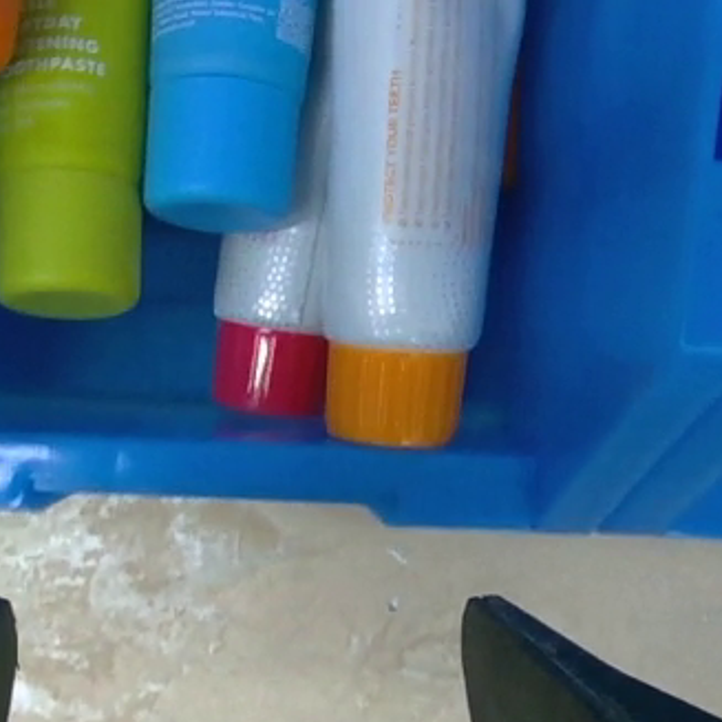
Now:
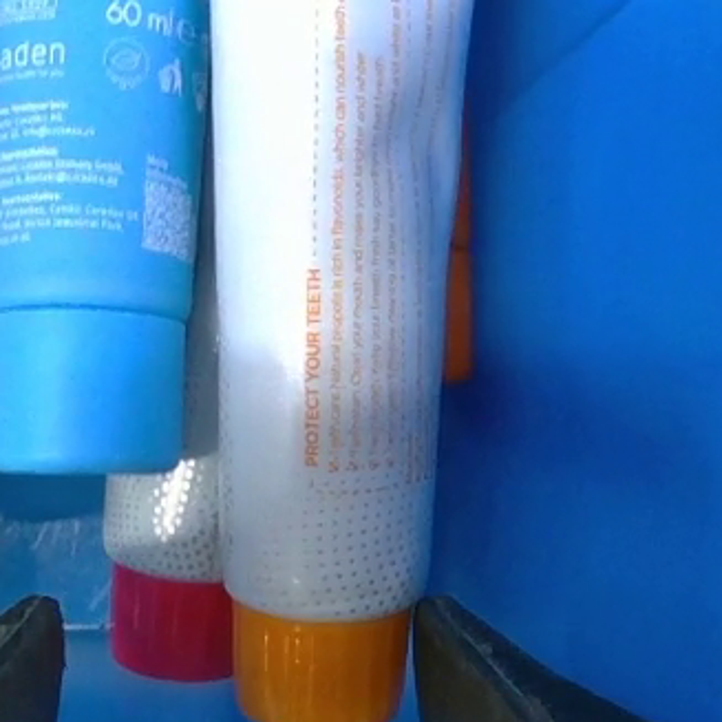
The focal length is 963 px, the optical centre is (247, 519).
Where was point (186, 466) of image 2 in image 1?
[289, 233]
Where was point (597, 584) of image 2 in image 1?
[597, 288]
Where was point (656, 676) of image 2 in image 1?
[631, 319]
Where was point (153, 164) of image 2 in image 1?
out of view
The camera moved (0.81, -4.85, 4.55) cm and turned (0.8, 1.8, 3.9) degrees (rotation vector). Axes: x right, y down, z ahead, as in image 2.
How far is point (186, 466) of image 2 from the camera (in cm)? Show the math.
In image 1: (289, 233)
Lens distortion: small
Corrected for the turn = (289, 233) rotated by (-0.8, -1.8, -3.9) degrees = (240, 247)
Disparity in y = 247 - 466 = -219 px
Pixels from centre = 247 - 519 = -272 px
Depth = (focal length · move down - pixels from centre · move ahead) / disparity = (963 · (-4.85) - (-272) · 4.55) / (-219) = (-4670.55 - (-1237.6)) / (-219) = -3432.95 / (-219) = 15.7 cm
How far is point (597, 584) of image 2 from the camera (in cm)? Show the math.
In image 1: (597, 288)
Lens distortion: small
Corrected for the turn = (597, 288) rotated by (-0.8, -1.8, -3.9) degrees = (546, 283)
Disparity in y = 283 - 584 = -301 px
Pixels from centre = 283 - 519 = -236 px
Depth = (focal length · move down - pixels from centre · move ahead) / disparity = (963 · (-4.85) - (-236) · 4.55) / (-301) = (-4670.55 - (-1073.8)) / (-301) = -3596.75 / (-301) = 11.9 cm
